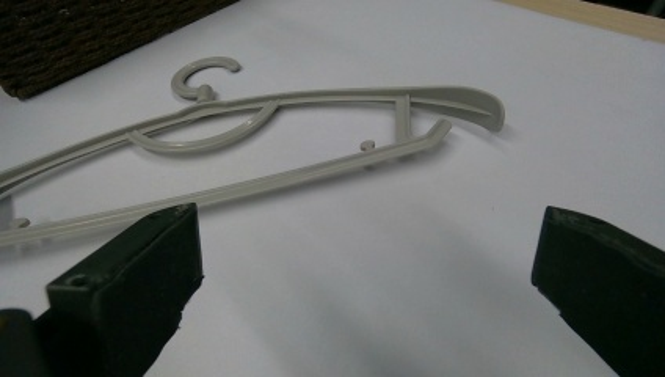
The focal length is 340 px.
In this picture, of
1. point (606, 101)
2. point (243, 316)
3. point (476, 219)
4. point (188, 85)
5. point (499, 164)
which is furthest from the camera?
point (188, 85)

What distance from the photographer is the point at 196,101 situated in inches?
11.43

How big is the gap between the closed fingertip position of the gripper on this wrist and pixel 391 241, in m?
0.09

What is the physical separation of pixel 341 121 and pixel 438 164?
8.2 centimetres

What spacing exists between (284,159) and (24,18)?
26.9cm

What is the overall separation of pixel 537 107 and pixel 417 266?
0.549 feet

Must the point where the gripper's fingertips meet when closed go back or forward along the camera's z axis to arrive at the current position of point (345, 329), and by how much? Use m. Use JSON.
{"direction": "forward", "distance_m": 0.059}

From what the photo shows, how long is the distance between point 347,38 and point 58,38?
0.895 feet

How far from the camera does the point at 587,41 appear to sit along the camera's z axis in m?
0.31

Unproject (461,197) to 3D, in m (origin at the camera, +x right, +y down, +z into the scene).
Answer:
(0.082, 0.006, 0.215)

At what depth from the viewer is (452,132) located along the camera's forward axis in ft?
0.82

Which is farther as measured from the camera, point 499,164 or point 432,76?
point 432,76

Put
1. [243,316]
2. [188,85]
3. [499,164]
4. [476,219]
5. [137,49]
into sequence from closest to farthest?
[243,316] < [476,219] < [499,164] < [188,85] < [137,49]

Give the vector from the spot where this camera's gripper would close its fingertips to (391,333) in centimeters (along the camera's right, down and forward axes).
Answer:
(2.0, 6.5, 5.5)

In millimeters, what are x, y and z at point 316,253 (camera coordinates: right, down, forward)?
(-9, 38, 199)

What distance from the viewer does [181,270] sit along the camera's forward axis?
0.250ft

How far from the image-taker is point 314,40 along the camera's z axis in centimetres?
35.1

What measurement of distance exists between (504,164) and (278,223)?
155 millimetres

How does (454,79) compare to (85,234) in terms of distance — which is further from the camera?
(454,79)

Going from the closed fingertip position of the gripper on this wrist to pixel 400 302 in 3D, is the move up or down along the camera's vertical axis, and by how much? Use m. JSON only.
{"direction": "down", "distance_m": 0.053}

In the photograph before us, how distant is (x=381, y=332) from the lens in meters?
0.17

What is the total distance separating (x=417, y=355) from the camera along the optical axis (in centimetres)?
16.0

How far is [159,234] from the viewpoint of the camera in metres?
0.07

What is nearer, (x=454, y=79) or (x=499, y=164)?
(x=499, y=164)

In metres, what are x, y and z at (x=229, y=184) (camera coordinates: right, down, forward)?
(-0.072, -0.003, 0.239)

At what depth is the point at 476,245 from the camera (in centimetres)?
19.3

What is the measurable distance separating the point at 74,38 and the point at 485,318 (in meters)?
0.41
